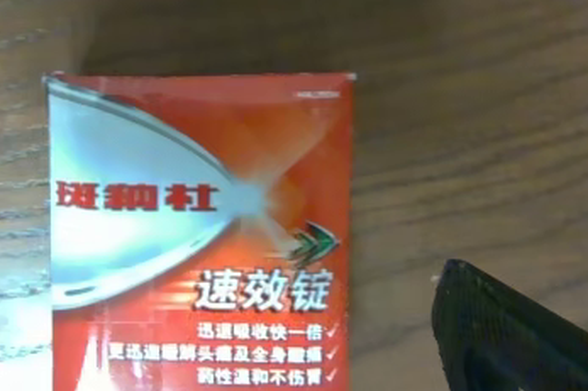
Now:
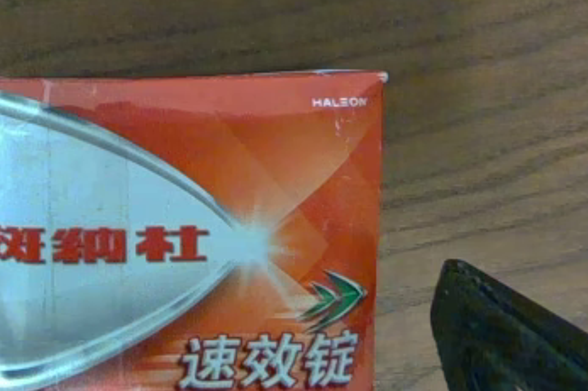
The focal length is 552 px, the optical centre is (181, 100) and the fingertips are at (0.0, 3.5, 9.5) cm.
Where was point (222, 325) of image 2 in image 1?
[228, 260]
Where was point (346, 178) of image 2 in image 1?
[322, 152]
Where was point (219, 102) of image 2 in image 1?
[228, 93]
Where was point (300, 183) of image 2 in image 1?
[287, 155]
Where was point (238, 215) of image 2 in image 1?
[240, 178]
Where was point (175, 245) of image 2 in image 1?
[193, 198]
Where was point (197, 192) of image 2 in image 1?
[210, 159]
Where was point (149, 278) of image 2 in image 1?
[174, 222]
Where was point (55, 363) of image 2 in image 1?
[103, 284]
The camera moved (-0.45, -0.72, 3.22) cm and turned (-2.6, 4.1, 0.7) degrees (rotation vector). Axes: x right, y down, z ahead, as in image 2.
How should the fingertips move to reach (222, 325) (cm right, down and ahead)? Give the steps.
Match in image 1: (228, 260)
Lens distortion: small
With the camera's turn undone = (228, 260) rotated by (2.6, -4.1, -0.7) degrees = (190, 232)
Shift in y = 232 − 325 = -93 px
Pixels from centre = 232 − 100 = 132 px
Depth = (focal length × move down − pixels from centre × move ahead) ÷ shift = (552 × (-0.72) − 132 × 3.22) ÷ (-93) = (-397.44 − 425.04) ÷ (-93) = -822.48 ÷ (-93) = 8.8 cm
Right of the camera = (x − centre x) × depth ÷ focal length = (222 − 181) × 8.8 ÷ 552 = 0.7 cm
Down from the camera = (y − centre y) × depth ÷ focal length = (325 − 100) × 8.8 ÷ 552 = 3.6 cm
Offset = (right, down, depth) − fingertips = (0.7, 3.6, 8.8) − (0.0, 3.5, 9.5) = (0.7, 0.1, -0.7) cm
Between the fingers? yes
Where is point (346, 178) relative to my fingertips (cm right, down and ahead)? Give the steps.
Match in image 1: (322, 152)
Lens distortion: small
With the camera's turn undone = (322, 152) rotated by (2.6, -4.1, -0.7) degrees = (281, 125)
Shift in x = 281 − 346 = -65 px
Pixels from centre = 281 − 181 = 100 px
Depth = (focal length × move right − pixels from centre × move ahead) ÷ shift = (552 × (-0.45) − 100 × 3.22) ÷ (-65) = (-248.4 − 322) ÷ (-65) = -570.4 ÷ (-65) = 8.8 cm
Right of the camera = (x − centre x) × depth ÷ focal length = (346 − 181) × 8.8 ÷ 552 = 2.6 cm
Down from the camera = (y − centre y) × depth ÷ focal length = (178 − 100) × 8.8 ÷ 552 = 1.2 cm
Offset = (right, down, depth) − fingertips = (2.6, 1.2, 8.8) − (0.0, 3.5, 9.5) = (2.6, -2.3, -0.7) cm
Between the fingers? no
